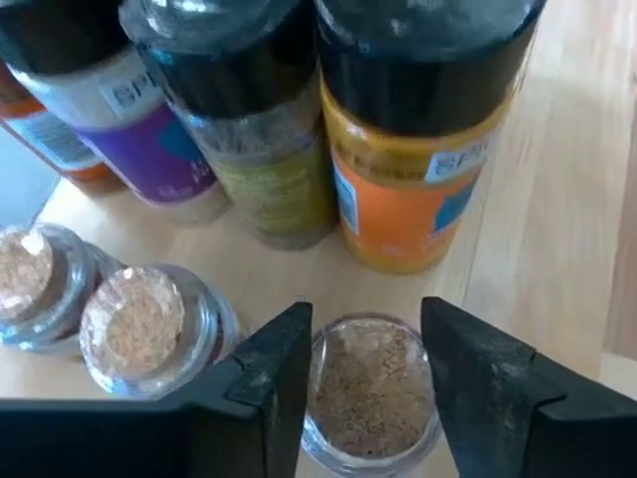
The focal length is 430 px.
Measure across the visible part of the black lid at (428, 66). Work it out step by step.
True size ≈ 3.8 cm
Opposite edges: (322, 66), (517, 66)
Apparent size = 517 − 322 = 195 px
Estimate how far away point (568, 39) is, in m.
0.265
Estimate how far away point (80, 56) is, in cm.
10.6
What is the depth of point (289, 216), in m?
0.152
